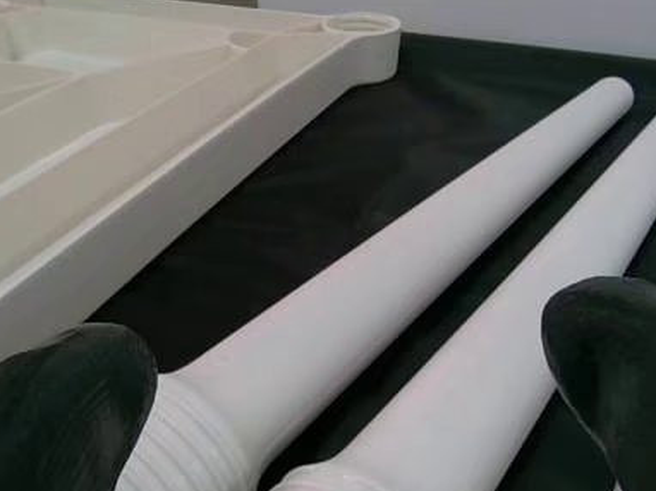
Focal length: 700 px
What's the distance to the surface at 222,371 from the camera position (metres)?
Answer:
Roughly 0.154 m from the viewpoint.
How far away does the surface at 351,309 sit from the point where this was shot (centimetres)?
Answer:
Depth: 18.1 cm.
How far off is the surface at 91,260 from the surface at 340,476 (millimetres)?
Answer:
The distance is about 109 mm.
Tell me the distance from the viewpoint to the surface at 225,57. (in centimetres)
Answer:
I'd estimate 35.5 cm.
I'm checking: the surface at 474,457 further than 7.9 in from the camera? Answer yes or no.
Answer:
No.
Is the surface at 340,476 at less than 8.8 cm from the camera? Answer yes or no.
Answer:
No.
